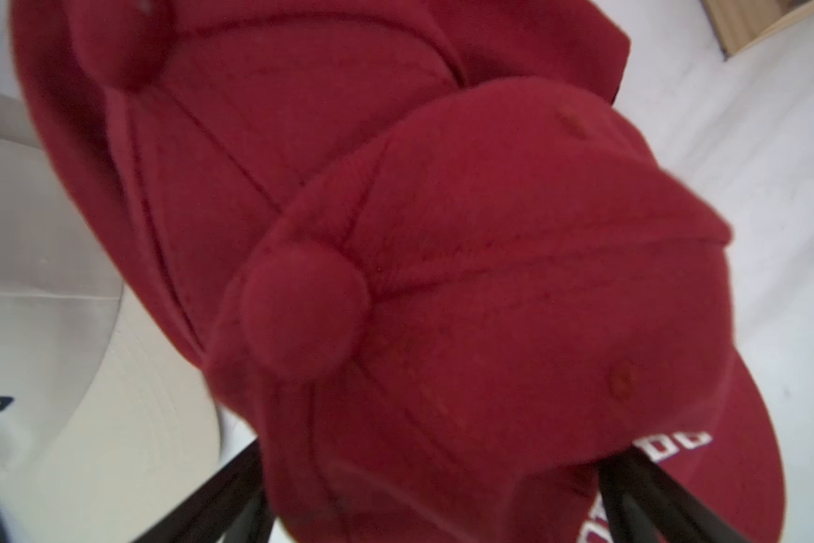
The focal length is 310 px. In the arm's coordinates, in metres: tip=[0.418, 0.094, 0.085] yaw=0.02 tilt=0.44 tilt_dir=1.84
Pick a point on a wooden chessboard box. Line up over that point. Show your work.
Wooden chessboard box: at (744, 20)
Going straight down, the gripper lands at: (456, 367)
Offset right in the picture ≈ 0.121 m
Offset up in the picture ≈ 0.147 m
Picture right, in the arm's axes = (cos(yaw), sin(yaw)) = (cos(0.02), sin(0.02)) = (1.000, 0.020)
Picture up, in the arm's axes = (-sin(yaw), cos(yaw)) = (-0.020, 1.000)
Move = offset right * picture right + offset up * picture up = 0.121 * (1.000, 0.020) + 0.147 * (-0.020, 1.000) = (0.118, 0.149) m
New position = tip + move = (0.418, 0.094) + (0.118, 0.149) = (0.536, 0.243) m
Distance to move = sqrt(0.118^2 + 0.149^2) = 0.190 m
Lined up before the move (within 0.02 m)? 0.190 >= 0.02, so no
